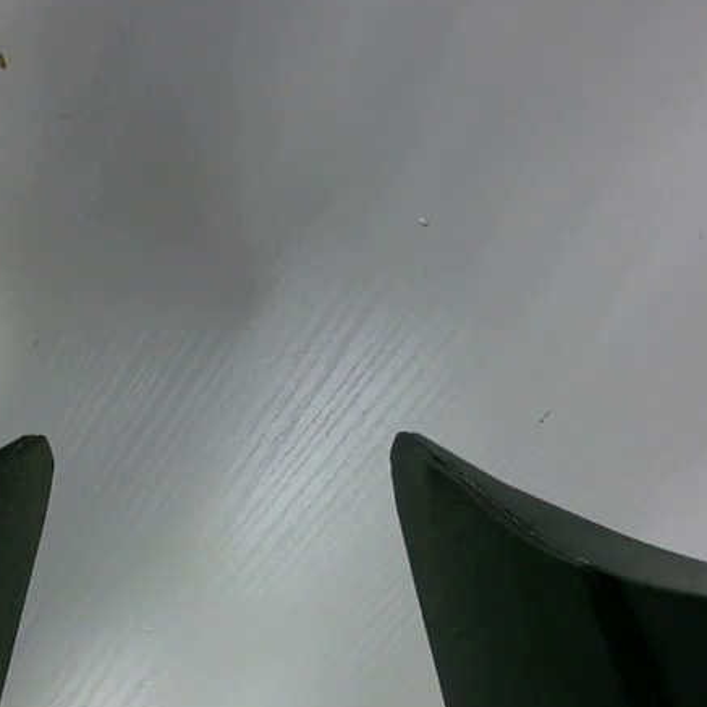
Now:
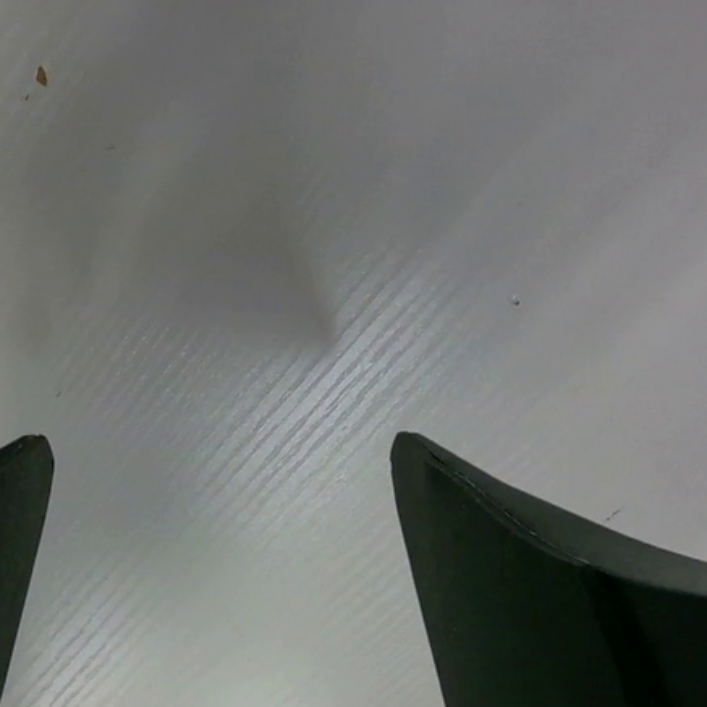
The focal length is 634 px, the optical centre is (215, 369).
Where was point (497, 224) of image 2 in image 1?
[396, 154]
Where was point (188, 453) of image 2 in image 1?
[156, 387]
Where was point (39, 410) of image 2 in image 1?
[20, 357]
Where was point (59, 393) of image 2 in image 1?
[36, 340]
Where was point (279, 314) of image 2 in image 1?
[221, 250]
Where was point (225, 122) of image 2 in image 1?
[157, 86]
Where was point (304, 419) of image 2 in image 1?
[256, 345]
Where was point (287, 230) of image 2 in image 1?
[219, 174]
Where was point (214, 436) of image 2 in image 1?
[178, 368]
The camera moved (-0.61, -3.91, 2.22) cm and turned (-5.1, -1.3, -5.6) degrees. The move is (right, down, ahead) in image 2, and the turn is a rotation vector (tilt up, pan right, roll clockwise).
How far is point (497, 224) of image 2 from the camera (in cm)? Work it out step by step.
Match in image 1: (396, 154)
Lens distortion: small
Without the rotation = (396, 154) rotated by (5.1, 1.3, 5.6) degrees = (442, 108)
Parallax in y = 108 - 224 = -116 px
Pixels from centre = 108 - 369 = -261 px
Depth = (focal length * move down - pixels from centre * move ahead) / parallax = (634 * (-3.91) - (-261) * 2.22) / (-116) = (-2478.94 - (-579.42)) / (-116) = -1899.52 / (-116) = 16.4 cm
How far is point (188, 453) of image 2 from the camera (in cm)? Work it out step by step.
Match in image 1: (156, 387)
Lens distortion: small
Without the rotation = (156, 387) rotated by (5.1, 1.3, 5.6) degrees = (172, 325)
Parallax in y = 325 - 453 = -128 px
Pixels from centre = 325 - 369 = -44 px
Depth = (focal length * move down - pixels from centre * move ahead) / parallax = (634 * (-3.91) - (-44) * 2.22) / (-128) = (-2478.94 - (-97.68)) / (-128) = -2381.26 / (-128) = 18.6 cm
